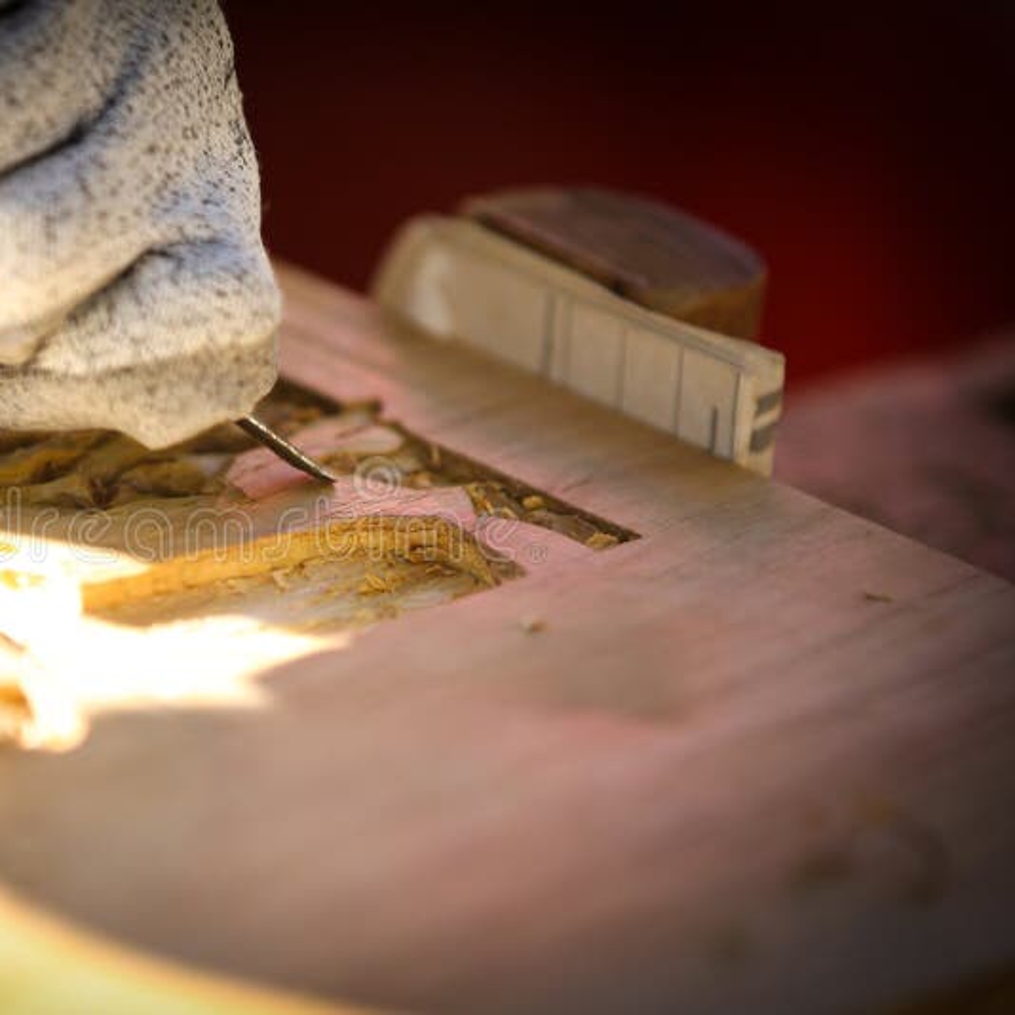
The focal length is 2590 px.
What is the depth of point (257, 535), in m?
0.38
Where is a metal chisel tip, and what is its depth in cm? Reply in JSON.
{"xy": [284, 449], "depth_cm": 40.1}
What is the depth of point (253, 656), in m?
0.36
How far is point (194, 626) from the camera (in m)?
0.37
